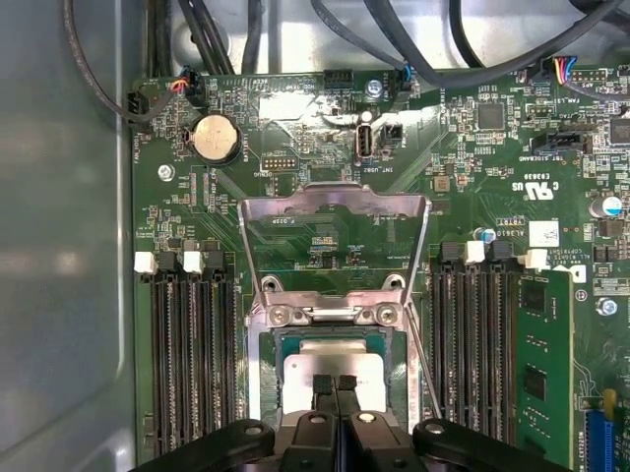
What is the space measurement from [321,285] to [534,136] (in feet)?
0.38

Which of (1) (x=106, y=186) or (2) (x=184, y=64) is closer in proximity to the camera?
(1) (x=106, y=186)

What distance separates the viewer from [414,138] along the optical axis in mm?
174

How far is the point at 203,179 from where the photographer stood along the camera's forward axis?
17.6 centimetres

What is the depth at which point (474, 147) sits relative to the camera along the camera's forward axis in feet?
0.57

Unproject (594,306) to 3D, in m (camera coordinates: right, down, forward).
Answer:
(0.124, 0.029, 0.170)

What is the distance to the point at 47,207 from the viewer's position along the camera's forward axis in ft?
0.42

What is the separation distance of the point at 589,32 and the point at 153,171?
21.4 cm

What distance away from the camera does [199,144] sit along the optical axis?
0.17 meters

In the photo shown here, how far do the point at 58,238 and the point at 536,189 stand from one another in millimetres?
192

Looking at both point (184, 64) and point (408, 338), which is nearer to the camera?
point (408, 338)

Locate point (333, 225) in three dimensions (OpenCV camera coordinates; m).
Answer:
(0.009, -0.007, 0.174)

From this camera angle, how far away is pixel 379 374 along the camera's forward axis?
16.5 centimetres

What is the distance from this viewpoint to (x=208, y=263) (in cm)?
16.1

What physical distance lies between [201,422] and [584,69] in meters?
0.23

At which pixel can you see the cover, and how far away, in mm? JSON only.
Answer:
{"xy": [295, 202], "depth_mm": 167}

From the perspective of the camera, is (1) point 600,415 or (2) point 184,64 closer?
(1) point 600,415

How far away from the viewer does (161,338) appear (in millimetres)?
174
